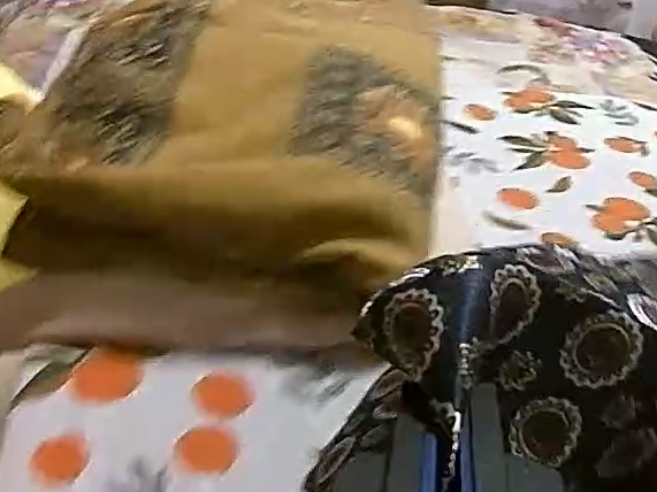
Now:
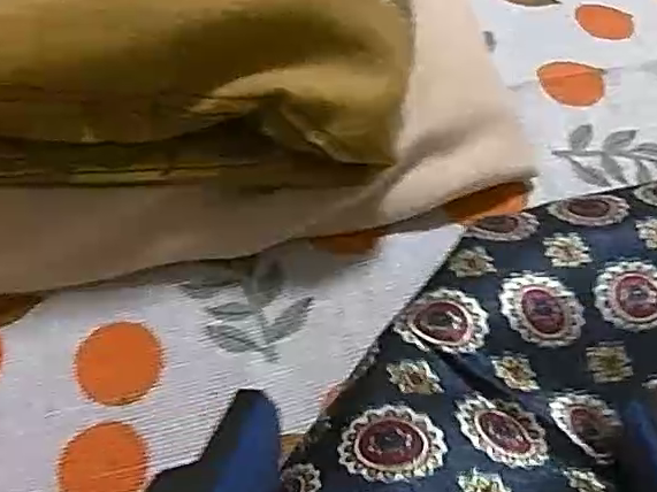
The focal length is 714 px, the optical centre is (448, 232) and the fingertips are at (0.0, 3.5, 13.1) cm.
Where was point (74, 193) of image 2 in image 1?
[205, 288]
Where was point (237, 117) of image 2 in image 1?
[324, 263]
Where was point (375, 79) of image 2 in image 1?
[407, 256]
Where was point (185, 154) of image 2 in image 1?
[285, 279]
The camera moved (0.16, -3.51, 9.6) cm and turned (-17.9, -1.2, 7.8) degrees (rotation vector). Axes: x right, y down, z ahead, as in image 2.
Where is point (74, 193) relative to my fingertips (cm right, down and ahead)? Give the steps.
Match in image 1: (205, 288)
Lens distortion: too large to triangulate
Depth by eye ≈ 13.8 cm
Right of the camera ≈ -8.0 cm
Down from the camera ≈ -0.8 cm
Offset = (right, down, depth) − fingertips = (-8.0, -0.8, 13.8) − (0.0, 3.5, 13.1) = (-8.0, -4.3, 0.7) cm
Is that point where the fingertips would close? no
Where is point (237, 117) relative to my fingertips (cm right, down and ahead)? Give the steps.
Match in image 1: (324, 263)
Lens distortion: small
Without the rotation = (324, 263) rotated by (17.9, 1.2, -7.8) degrees = (326, 53)
Disparity in x = 326 − 237 = 89 px
Pixels from centre = 326 − 448 = -122 px
Depth = (focal length × move right − pixels from centre × move ahead) / disparity = (714 × 0.16 − (-122) × 9.6) / 89 = (114.24 − (-1171.2)) / 89 = 1285.44 / 89 = 14.4 cm
Right of the camera ≈ -4.4 cm
Down from the camera ≈ -2.4 cm
Offset = (right, down, depth) − fingertips = (-4.4, -2.4, 14.4) − (0.0, 3.5, 13.1) = (-4.4, -5.9, 1.3) cm
Is that point where the fingertips would close? no
